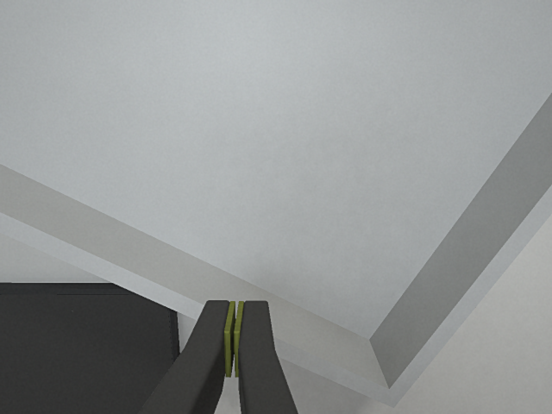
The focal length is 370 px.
Q: How far off is the phone located at <82, 348> from whoever took this picture? Roughly is fine.
A: around 0.17 m
Q: How far does the spot at <234, 104> lie from the point of view of this shot? Roughly is fine.
A: around 0.14 m
Q: Which is nearer in depth, the spot at <119, 385> or the spot at <138, 190>?
A: the spot at <138, 190>
Q: How far into the scene is the spot at <96, 354>, counting from the camera? Roughly is fine.
A: around 0.17 m
Q: Is the spot at <517, 66> nearer to the camera than the spot at <339, 327>, or the other way round?
A: the spot at <517, 66>
